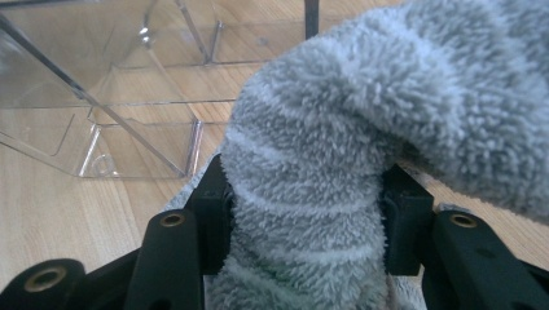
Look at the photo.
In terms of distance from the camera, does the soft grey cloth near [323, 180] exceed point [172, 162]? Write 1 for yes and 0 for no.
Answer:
0
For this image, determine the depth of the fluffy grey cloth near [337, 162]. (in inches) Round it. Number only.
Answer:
3
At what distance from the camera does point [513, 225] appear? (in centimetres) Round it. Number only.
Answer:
14
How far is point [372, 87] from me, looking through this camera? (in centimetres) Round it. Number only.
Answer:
6
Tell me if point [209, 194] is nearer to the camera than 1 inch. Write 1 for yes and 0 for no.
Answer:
0
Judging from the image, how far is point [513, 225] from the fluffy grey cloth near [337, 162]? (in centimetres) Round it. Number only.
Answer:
13
